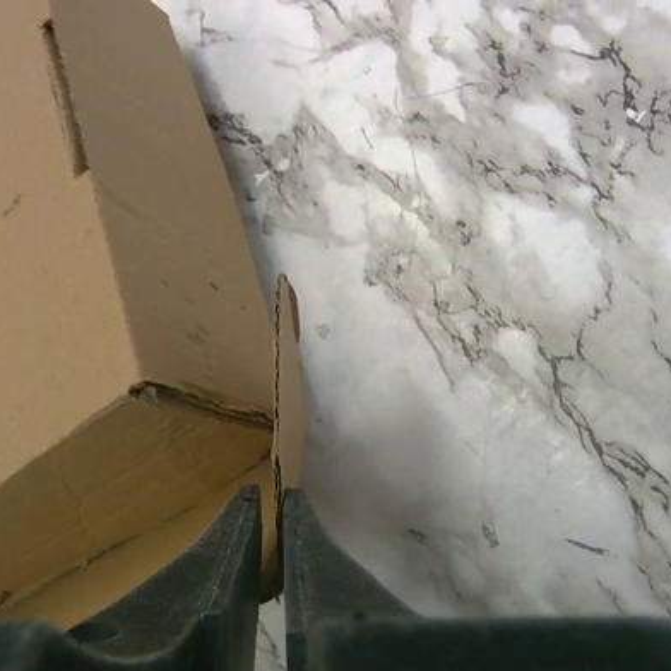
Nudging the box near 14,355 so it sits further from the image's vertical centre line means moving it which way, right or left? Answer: Left
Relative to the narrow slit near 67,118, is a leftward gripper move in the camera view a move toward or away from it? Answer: Toward
